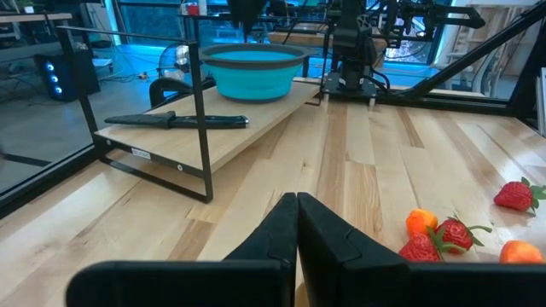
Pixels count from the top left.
1. Suppose a toss meant for the fruit at (x=421, y=218) hit the knife at (x=165, y=120) instead. Did it go wide to the right or left of the target, as seen by the camera?
Left.
2. Is it false or true that the fruit at (x=421, y=218) lies on the side of the knife at (x=165, y=120) opposite the left?
True.
